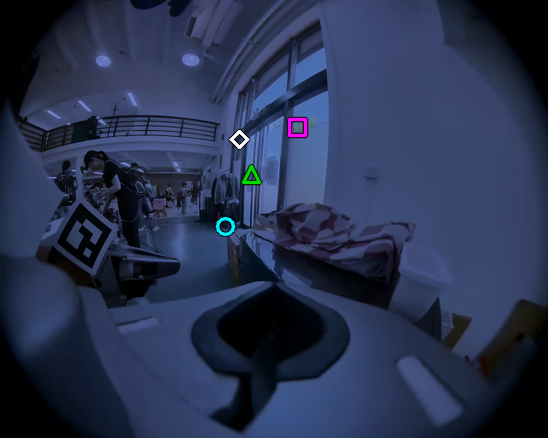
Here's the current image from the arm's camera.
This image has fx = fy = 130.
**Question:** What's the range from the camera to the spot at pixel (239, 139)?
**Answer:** It's about 3.29 metres away.

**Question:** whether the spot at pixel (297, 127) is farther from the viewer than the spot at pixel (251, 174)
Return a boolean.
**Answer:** false

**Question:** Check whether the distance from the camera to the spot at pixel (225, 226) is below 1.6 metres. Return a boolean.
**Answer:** false

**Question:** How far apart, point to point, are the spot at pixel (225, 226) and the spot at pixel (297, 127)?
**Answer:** Just about 2.88 metres.

